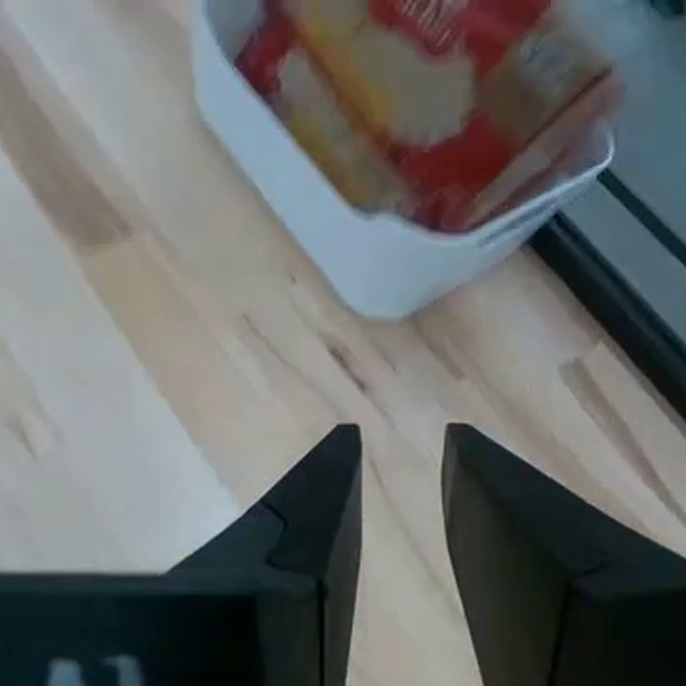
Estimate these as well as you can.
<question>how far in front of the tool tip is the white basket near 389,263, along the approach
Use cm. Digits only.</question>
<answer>17.0</answer>
